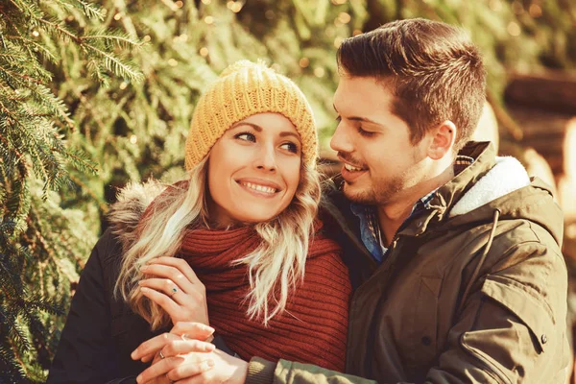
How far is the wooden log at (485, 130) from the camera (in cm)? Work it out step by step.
Endpoints: (488, 101), (473, 140)
Actual span ≈ 29.6 cm
Apparent span = √((488 − 473)² + (140 − 101)²) = 42 px
Focal length ≈ 610 px
Depth = focal length × actual span / apparent span = 610 × 29.6 / 42 = 429.9 cm
